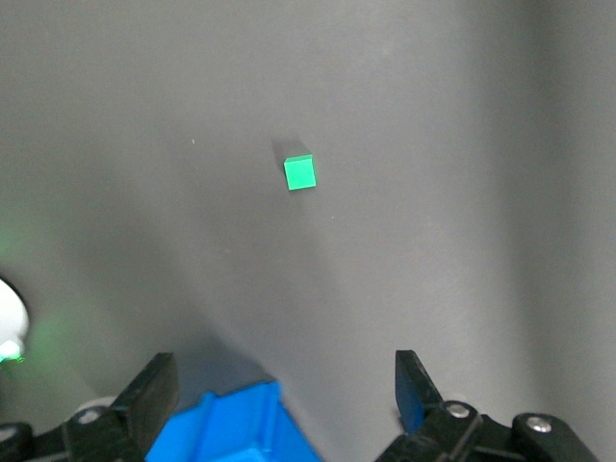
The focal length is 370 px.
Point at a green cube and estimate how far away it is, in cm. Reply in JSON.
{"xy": [298, 167], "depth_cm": 46.7}
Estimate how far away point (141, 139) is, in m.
0.491
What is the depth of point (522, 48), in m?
0.434
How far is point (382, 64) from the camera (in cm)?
44.7
